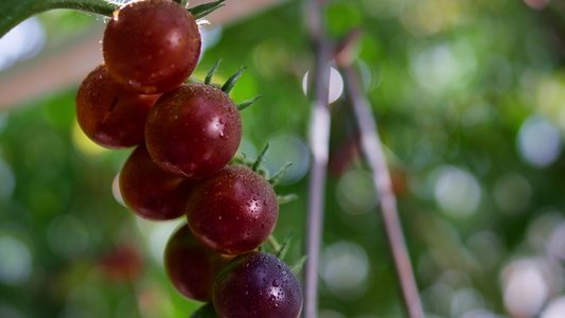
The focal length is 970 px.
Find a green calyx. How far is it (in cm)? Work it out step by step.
Pixel: (230, 85)
Edge pixels: (210, 69), (253, 103)
Apparent span = √((253 - 210)² + (103 - 69)²) = 55 px
Real span ≈ 1.6 cm
Depth = focal length × real span / apparent span = 970 × 1.6 / 55 = 28.2 cm
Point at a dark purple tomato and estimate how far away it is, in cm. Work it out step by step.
Pixel: (193, 130)
Edge pixels: (149, 153), (236, 108)
Apparent span = √((236 - 149)² + (153 - 108)²) = 98 px
Real span ≈ 2.7 cm
Depth = focal length × real span / apparent span = 970 × 2.7 / 98 = 26.7 cm
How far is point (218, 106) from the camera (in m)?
0.270
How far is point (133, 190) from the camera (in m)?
0.297
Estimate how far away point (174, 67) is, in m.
0.264
